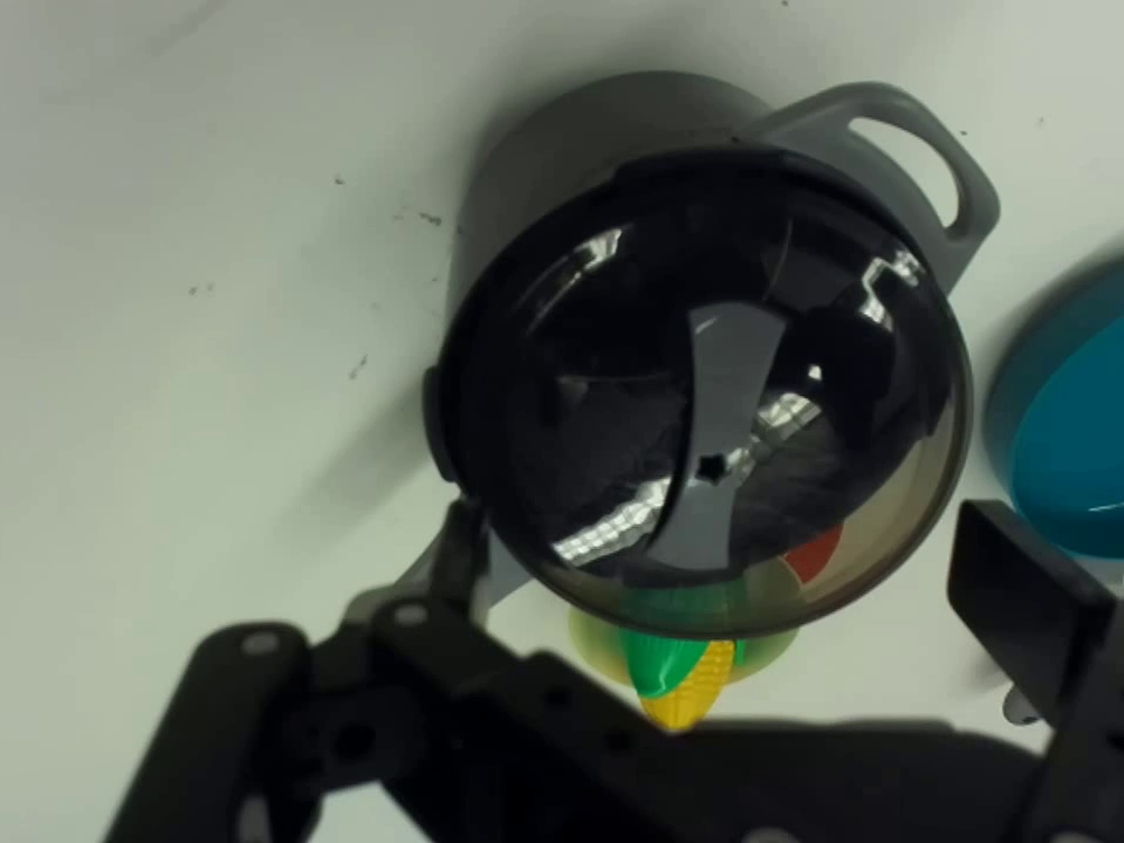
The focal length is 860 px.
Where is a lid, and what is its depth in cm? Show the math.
Pixel: (703, 358)
Endpoints: (505, 545), (913, 256)
Apparent size = √((913 − 505)² + (545 − 256)²) = 500 px
Actual size ≈ 10.0 cm
Depth = focal length × actual size ÷ apparent size = 860 × 10.0 ÷ 500 = 17.2 cm
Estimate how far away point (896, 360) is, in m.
0.168
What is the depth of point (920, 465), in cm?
18.1
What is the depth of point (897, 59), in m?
0.235
